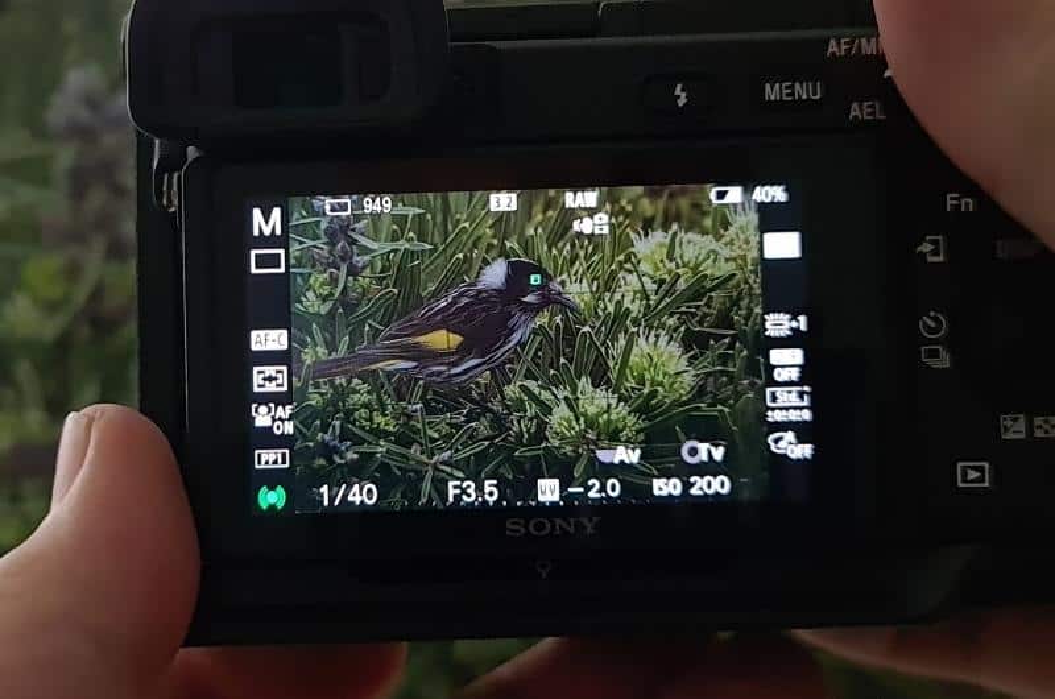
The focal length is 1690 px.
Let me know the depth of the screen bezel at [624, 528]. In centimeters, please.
Roughly 20.0 cm
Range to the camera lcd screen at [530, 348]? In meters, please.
Roughly 0.199 m
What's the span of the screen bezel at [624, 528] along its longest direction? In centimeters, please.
Roughly 8.4 cm
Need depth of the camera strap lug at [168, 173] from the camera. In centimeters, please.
Roughly 20.5 cm
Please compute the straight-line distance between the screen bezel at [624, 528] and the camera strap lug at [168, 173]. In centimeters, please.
Roughly 7.0 cm
